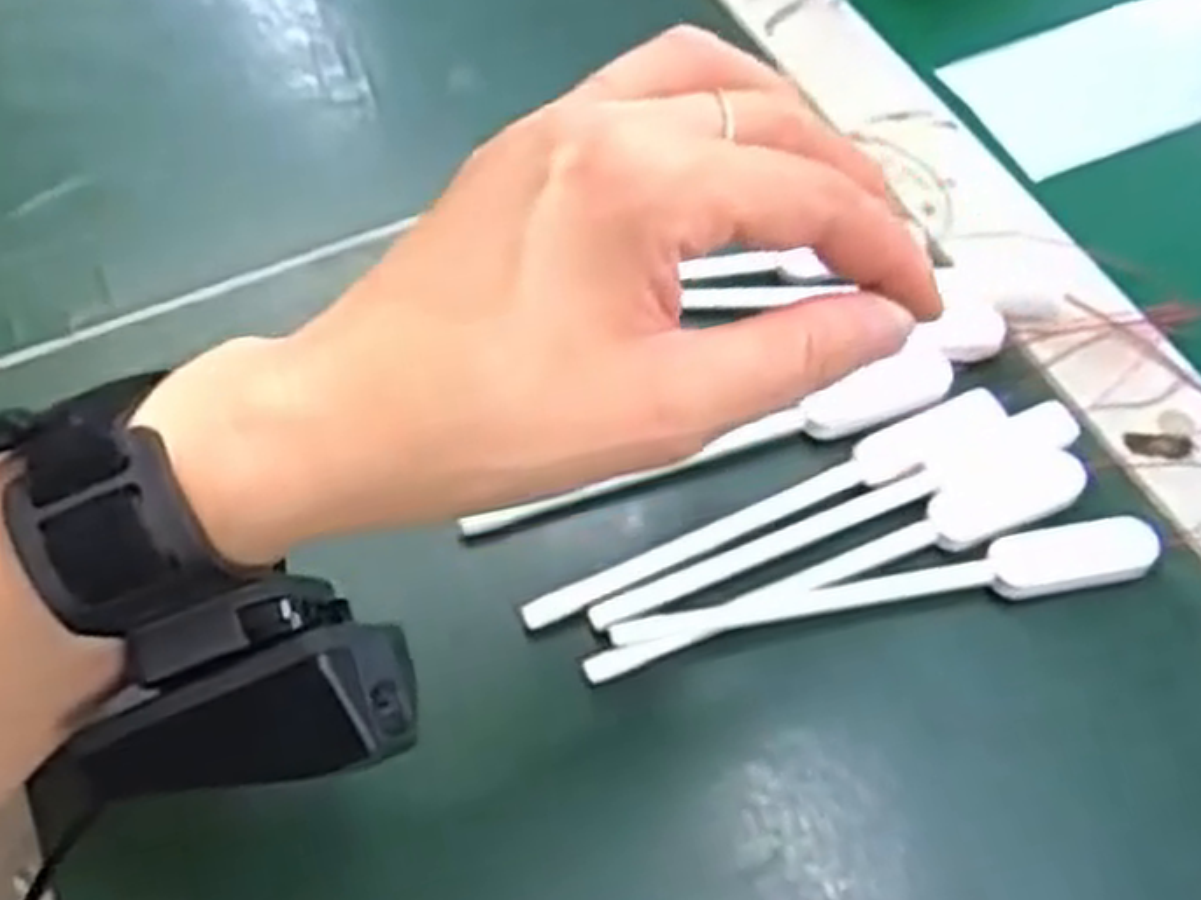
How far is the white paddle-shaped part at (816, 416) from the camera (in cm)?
38.3
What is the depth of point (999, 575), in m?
0.359
